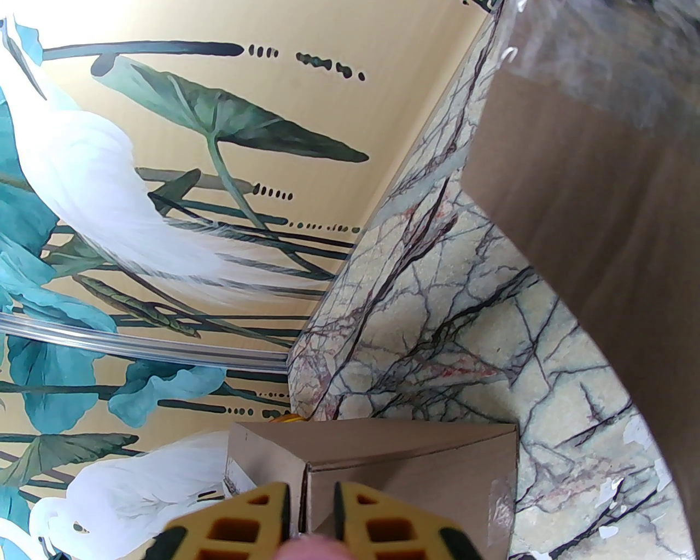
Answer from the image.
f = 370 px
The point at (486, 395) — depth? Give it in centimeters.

26.1 centimeters.

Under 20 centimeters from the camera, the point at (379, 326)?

No.

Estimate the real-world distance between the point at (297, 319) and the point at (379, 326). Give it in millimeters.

301 millimeters.

